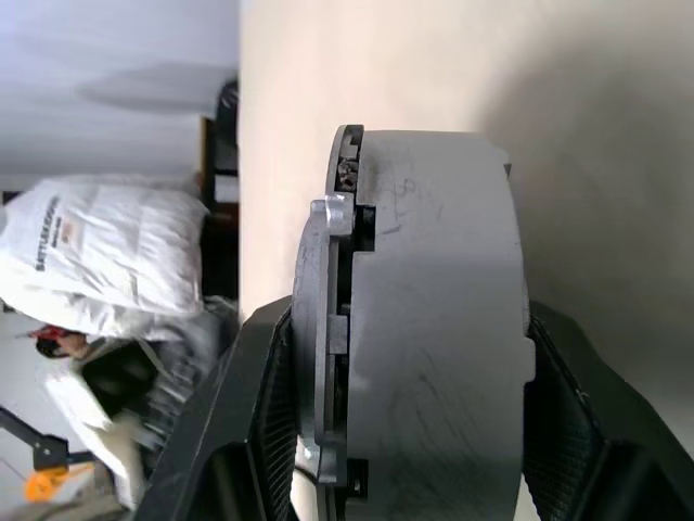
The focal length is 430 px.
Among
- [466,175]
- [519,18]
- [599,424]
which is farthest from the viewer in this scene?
[519,18]

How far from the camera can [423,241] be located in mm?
71

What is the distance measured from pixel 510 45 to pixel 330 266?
0.097 meters

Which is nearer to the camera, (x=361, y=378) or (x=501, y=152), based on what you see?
(x=361, y=378)

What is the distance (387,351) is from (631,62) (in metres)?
0.084

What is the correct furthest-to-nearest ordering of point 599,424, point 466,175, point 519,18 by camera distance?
point 519,18
point 466,175
point 599,424

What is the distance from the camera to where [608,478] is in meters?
0.059

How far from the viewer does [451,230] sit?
0.237 feet

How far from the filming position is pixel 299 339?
0.079 m

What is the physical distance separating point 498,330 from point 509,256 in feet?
0.040

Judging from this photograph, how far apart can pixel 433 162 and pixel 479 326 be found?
0.035 metres

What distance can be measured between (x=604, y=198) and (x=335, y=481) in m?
0.082

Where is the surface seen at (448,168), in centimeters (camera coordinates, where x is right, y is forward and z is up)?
(2.1, 8.3, 1.8)

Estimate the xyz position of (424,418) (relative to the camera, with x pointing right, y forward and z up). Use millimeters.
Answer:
(13, 65, -24)

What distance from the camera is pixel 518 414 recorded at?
66mm

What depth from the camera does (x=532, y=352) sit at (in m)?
0.067

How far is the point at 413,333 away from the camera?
0.218ft

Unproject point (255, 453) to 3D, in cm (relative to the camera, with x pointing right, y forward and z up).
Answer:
(-1.2, 6.0, -2.7)

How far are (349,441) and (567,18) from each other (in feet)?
0.370

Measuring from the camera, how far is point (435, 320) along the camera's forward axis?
6.7cm

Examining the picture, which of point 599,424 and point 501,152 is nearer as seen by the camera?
point 599,424

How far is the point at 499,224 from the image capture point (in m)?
0.073

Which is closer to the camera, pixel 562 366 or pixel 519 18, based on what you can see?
pixel 562 366
